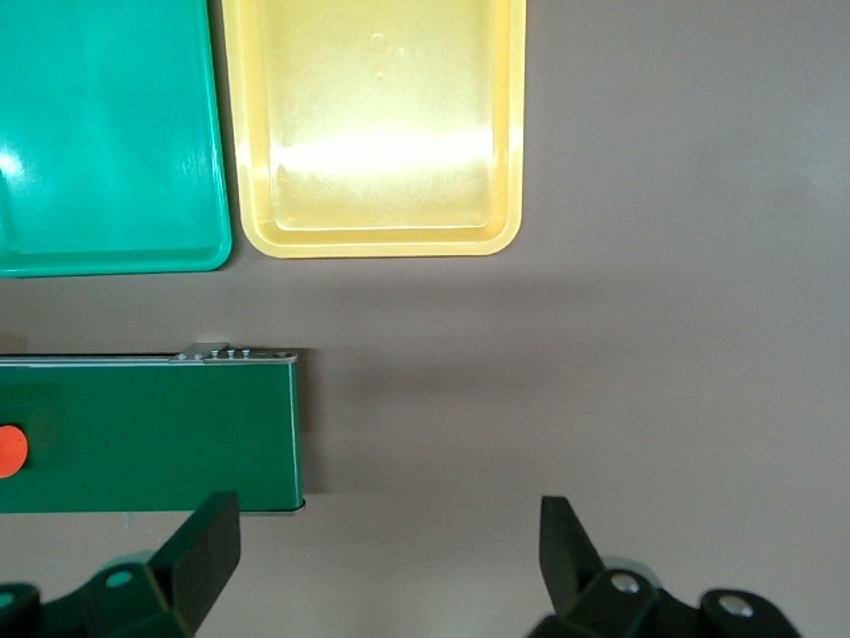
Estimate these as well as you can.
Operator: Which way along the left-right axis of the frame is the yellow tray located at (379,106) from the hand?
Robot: left
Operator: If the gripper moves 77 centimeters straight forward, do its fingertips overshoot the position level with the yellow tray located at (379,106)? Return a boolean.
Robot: true
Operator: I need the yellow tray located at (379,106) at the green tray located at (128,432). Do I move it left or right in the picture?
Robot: left
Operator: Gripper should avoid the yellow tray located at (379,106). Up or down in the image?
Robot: down
